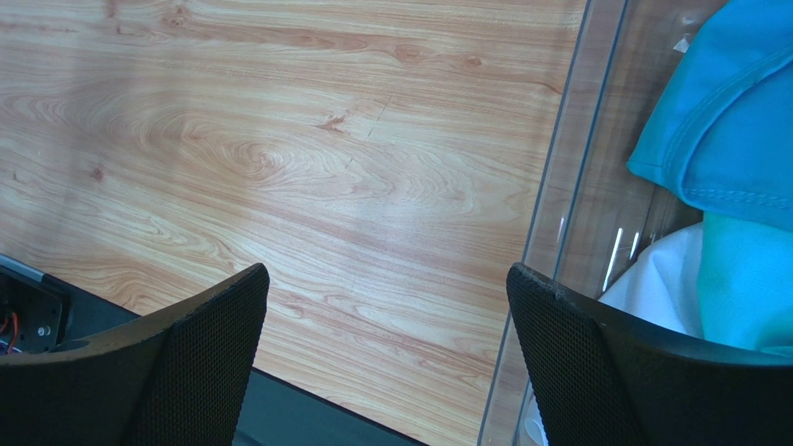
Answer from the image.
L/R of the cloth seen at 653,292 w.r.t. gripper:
Right
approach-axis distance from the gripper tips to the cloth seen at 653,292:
2.0 cm
